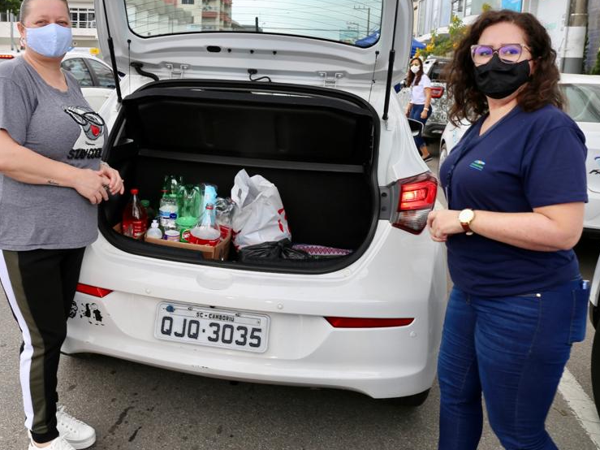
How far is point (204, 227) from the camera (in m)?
2.785
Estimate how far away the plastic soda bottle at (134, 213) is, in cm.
288.9
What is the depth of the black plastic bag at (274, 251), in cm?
275.0
